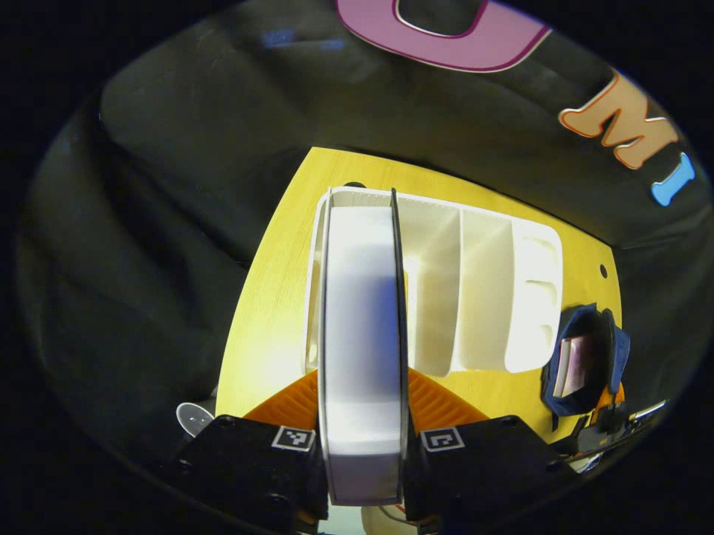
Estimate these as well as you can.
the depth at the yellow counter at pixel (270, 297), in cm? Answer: 42.0
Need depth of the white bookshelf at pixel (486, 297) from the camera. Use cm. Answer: 34.9
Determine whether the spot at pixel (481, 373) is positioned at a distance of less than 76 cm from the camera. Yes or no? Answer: yes
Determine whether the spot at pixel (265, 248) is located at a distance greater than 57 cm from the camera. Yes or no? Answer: no
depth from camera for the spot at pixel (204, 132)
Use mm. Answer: 311
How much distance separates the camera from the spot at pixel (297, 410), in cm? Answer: 8.5
